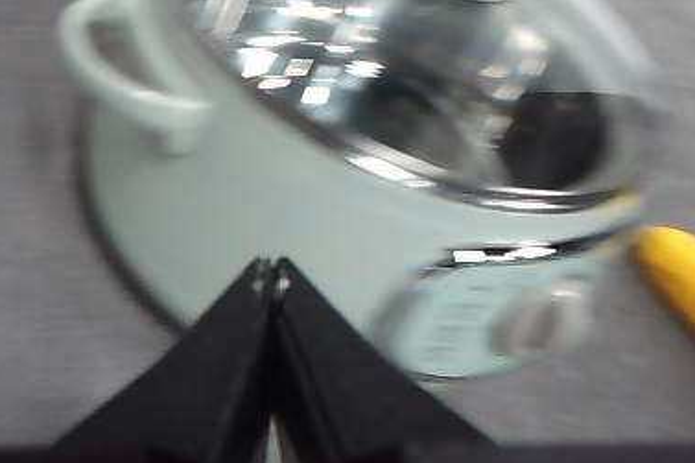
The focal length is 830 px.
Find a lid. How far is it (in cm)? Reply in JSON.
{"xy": [426, 96], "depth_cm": 47.3}
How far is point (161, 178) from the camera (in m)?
0.319
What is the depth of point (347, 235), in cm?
28.8
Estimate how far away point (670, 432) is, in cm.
41.5
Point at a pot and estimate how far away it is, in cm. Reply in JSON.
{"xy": [332, 13], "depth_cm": 45.2}
